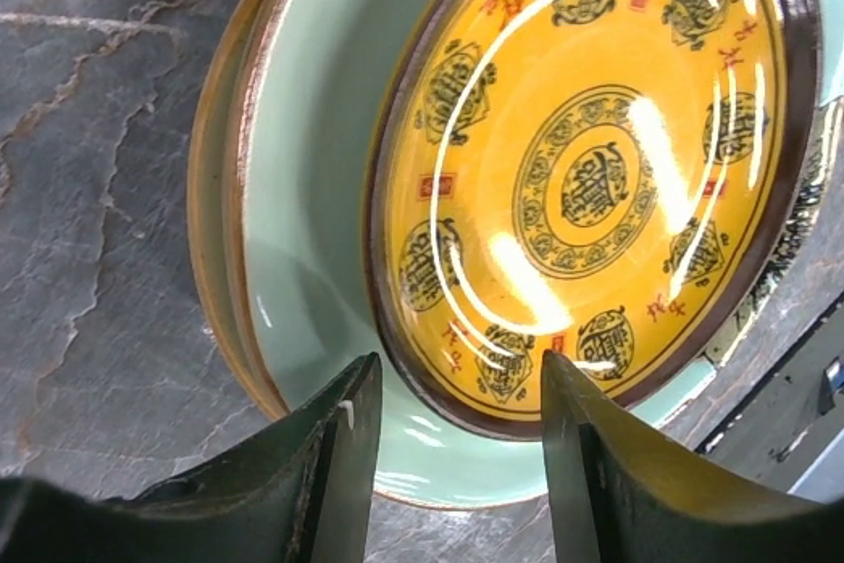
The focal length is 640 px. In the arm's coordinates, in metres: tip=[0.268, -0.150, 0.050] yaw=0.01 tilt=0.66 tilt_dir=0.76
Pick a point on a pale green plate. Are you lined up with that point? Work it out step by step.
Pale green plate: at (305, 284)
Going straight down, the gripper lands at: (438, 344)
Offset right in the picture ≈ -0.031 m
Offset up in the picture ≈ 0.024 m
Picture right, in the arm's axes = (cos(yaw), sin(yaw)) = (cos(0.01), sin(0.01)) = (1.000, 0.010)
Picture up, in the arm's axes = (-sin(yaw), cos(yaw)) = (-0.010, 1.000)
Move = offset right × picture right + offset up × picture up = -0.031 × (1.000, 0.010) + 0.024 × (-0.010, 1.000) = (-0.031, 0.024) m
Target = tip + move = (0.268, -0.150) + (-0.031, 0.024) = (0.237, -0.126) m
Length of the move = √((-0.031)² + 0.024²) = 0.039 m
Lined up (within 0.02 m)? 0.039 ≥ 0.02, so no
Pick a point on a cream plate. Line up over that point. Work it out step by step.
Cream plate: at (215, 225)
Going straight down, the gripper lands at: (438, 344)
Offset right in the picture ≈ -0.047 m
Offset up in the picture ≈ 0.040 m
Picture right, in the arm's axes = (cos(yaw), sin(yaw)) = (cos(0.01), sin(0.01)) = (1.000, 0.010)
Picture up, in the arm's axes = (-sin(yaw), cos(yaw)) = (-0.010, 1.000)
Move = offset right × picture right + offset up × picture up = -0.047 × (1.000, 0.010) + 0.040 × (-0.010, 1.000) = (-0.047, 0.040) m
Target = tip + move = (0.268, -0.150) + (-0.047, 0.040) = (0.221, -0.110) m
Length of the move = √((-0.047)² + 0.040²) = 0.062 m
Lined up already (within 0.02 m)? 0.062 ≥ 0.02, so no
